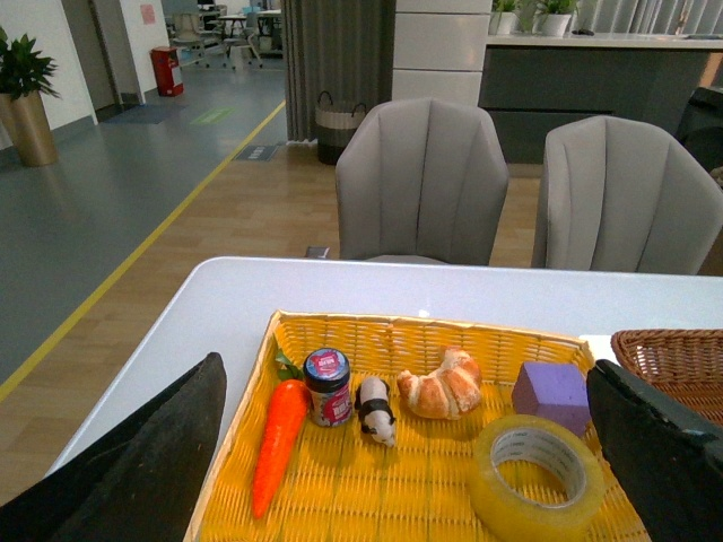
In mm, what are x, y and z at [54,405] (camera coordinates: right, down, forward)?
(-970, 410, 1415)

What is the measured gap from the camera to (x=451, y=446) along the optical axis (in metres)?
0.48

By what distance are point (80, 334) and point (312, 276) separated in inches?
53.42

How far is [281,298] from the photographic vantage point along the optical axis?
736 mm

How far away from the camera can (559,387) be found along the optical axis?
0.46 m

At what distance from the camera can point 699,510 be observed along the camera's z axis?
0.07m

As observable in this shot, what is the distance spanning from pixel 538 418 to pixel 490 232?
0.65m

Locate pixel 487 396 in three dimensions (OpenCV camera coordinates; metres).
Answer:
(0.150, 0.142, 0.532)

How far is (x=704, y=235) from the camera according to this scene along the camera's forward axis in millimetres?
962

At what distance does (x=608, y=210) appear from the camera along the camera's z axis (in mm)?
992

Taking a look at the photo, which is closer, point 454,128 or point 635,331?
point 635,331

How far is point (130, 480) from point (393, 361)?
1.646 feet

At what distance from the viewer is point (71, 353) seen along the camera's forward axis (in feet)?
5.32

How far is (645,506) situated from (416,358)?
0.48m

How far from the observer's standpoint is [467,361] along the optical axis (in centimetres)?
50.7

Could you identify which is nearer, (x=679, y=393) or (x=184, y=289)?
(x=679, y=393)

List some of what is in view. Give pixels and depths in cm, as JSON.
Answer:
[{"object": "yellow basket", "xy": [397, 486], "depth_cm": 43.6}, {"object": "tape", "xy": [531, 517], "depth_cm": 36.3}]

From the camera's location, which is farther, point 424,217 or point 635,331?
point 424,217
